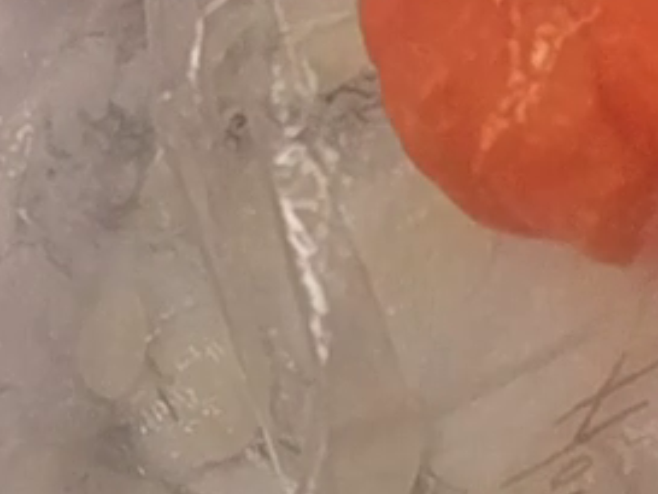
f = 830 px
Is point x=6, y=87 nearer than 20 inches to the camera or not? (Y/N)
Y
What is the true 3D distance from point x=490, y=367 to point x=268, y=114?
3.3 inches
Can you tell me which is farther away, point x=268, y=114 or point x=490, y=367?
Point x=268, y=114
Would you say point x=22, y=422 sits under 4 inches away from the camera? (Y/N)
N
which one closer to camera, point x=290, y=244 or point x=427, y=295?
Point x=427, y=295
